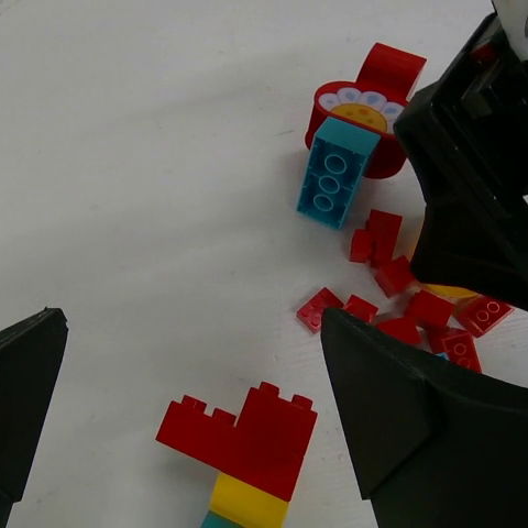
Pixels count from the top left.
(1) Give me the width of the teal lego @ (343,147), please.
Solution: That'd be about 3.1 centimeters.
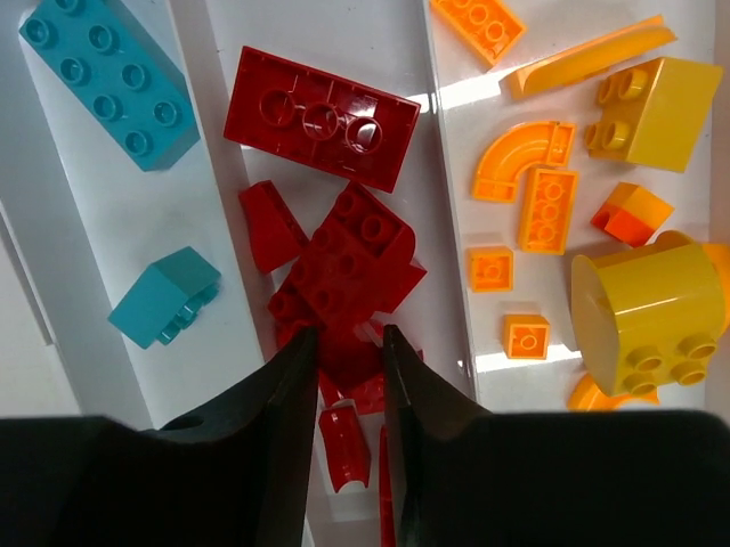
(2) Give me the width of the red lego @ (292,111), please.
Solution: That'd be about 3.1 centimeters.
